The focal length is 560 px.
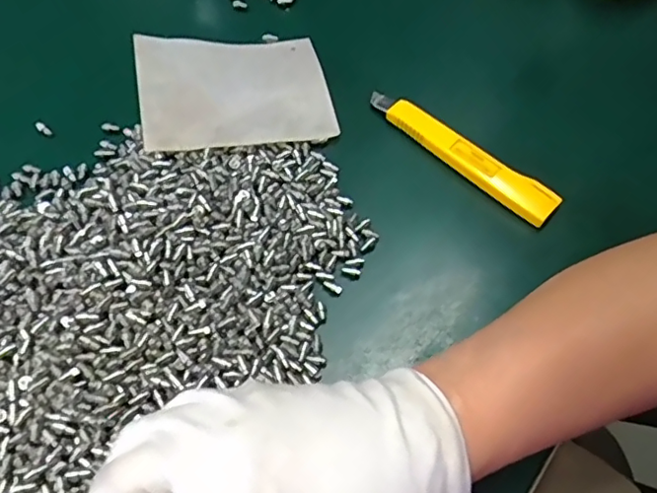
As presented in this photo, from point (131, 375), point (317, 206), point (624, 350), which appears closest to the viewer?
point (624, 350)

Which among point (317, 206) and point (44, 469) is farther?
point (317, 206)

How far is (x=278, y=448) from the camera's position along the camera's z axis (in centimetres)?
17.3

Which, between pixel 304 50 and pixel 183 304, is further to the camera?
pixel 304 50

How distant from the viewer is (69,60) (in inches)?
14.76

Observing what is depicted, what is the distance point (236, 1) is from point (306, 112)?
112 millimetres

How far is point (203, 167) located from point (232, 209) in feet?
0.107

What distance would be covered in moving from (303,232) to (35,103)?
0.190 metres

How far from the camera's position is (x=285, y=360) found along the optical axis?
0.271m

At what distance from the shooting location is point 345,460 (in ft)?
0.588

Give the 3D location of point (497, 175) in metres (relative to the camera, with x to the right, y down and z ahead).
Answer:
(0.097, -0.041, 0.320)

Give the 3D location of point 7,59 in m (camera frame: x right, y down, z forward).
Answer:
(-0.203, -0.118, 0.379)

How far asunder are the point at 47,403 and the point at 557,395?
0.217 metres

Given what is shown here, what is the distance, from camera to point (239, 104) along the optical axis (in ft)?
1.134

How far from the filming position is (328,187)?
0.320 m

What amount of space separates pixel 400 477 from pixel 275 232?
154 millimetres

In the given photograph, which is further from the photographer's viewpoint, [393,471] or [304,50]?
[304,50]

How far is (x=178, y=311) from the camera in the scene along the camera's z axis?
27.6 centimetres

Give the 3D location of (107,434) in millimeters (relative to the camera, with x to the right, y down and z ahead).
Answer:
(-96, 82, 251)

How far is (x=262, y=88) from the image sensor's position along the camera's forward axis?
355mm

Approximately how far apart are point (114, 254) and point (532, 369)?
20.2cm

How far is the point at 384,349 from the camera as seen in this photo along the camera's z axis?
280mm

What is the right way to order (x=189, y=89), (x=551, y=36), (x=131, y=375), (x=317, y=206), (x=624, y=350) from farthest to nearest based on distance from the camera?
(x=551, y=36) → (x=189, y=89) → (x=317, y=206) → (x=131, y=375) → (x=624, y=350)
